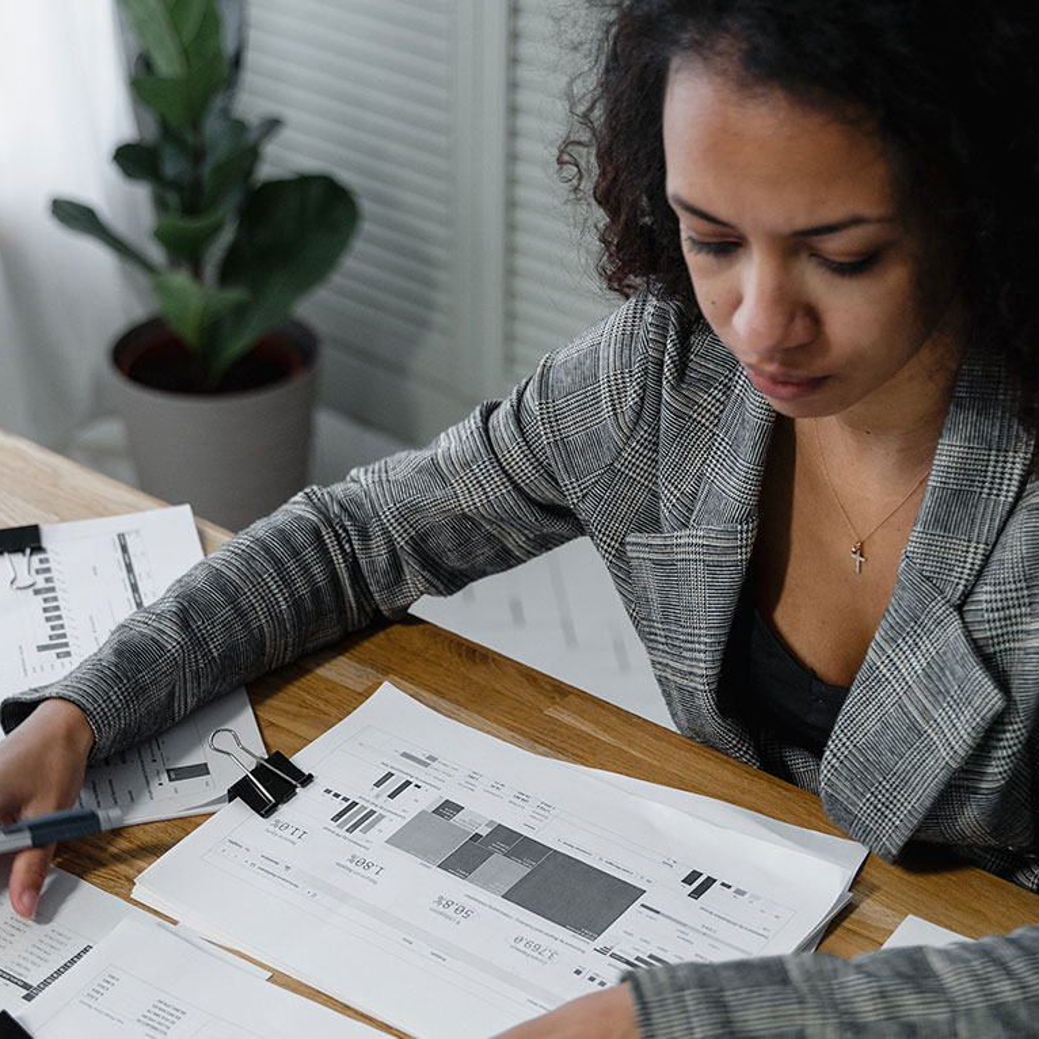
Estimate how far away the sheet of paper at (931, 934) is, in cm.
97.4
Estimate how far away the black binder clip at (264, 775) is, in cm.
108.4
